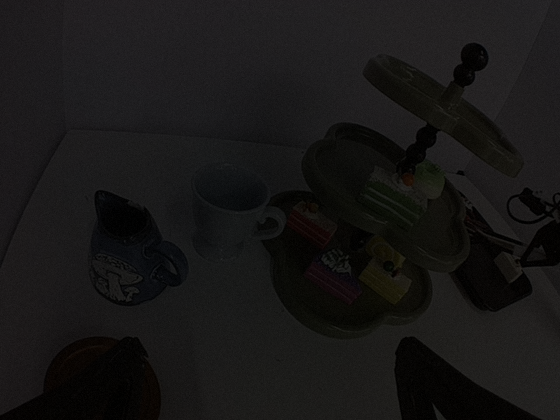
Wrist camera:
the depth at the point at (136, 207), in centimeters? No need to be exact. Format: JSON {"value_cm": 27}
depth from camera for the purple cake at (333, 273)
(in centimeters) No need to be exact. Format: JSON {"value_cm": 35}
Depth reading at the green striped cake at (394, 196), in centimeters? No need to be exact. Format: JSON {"value_cm": 27}
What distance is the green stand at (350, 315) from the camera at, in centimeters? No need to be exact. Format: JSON {"value_cm": 33}
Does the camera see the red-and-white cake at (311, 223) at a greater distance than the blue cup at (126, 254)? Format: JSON {"value": true}
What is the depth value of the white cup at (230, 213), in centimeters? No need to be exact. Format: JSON {"value_cm": 29}
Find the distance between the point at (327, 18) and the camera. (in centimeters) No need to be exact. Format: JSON {"value_cm": 47}
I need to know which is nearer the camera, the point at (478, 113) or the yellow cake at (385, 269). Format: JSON {"value": "point at (478, 113)"}
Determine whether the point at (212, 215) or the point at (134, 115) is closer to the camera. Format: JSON {"value": "point at (212, 215)"}
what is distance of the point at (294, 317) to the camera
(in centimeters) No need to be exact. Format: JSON {"value_cm": 32}
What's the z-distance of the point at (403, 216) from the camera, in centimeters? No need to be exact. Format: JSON {"value_cm": 27}
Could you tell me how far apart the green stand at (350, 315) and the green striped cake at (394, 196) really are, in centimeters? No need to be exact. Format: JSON {"value_cm": 16}
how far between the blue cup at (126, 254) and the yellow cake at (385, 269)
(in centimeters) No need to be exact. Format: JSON {"value_cm": 31}
